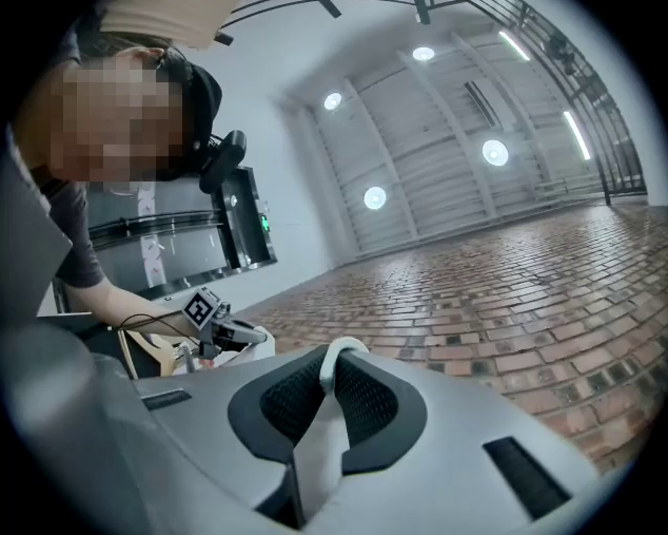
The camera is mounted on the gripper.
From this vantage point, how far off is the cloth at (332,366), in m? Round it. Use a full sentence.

The distance between the lens and the cloth at (332,366) is 0.10 metres.

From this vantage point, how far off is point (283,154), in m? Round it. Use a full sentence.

The distance between the lens and point (283,154) is 3.35 metres.

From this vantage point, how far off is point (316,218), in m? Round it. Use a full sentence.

The distance between the lens and point (316,218) is 3.83 metres.

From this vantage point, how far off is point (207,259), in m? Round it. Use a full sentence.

The distance between the lens and point (207,259) is 2.01 metres.

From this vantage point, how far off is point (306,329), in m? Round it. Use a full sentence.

The distance between the lens and point (306,329) is 0.85 metres.

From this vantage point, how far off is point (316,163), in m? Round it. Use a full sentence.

The distance between the lens and point (316,163) is 4.25 metres.

